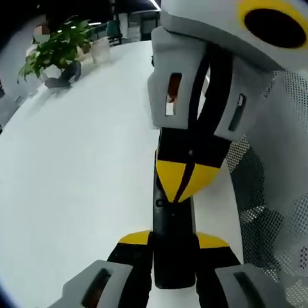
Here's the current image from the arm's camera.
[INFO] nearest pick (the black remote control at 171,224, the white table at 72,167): black remote control
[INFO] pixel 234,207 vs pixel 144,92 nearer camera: pixel 234,207
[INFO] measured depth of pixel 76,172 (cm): 18.6
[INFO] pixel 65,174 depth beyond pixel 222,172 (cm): 2.6
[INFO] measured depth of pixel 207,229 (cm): 12.4
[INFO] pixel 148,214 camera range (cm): 14.3
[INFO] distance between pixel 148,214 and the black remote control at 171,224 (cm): 4.2
